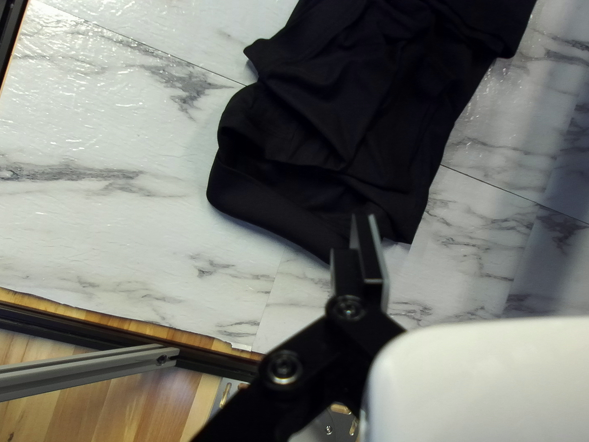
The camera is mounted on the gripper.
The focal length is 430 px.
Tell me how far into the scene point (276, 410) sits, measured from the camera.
approx. 3.5 in
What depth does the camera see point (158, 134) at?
approx. 17.5 in
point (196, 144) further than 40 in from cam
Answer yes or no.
no
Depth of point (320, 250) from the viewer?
approx. 18.6 in
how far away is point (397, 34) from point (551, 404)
approx. 18.2 in
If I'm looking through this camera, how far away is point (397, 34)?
approx. 18.0 in
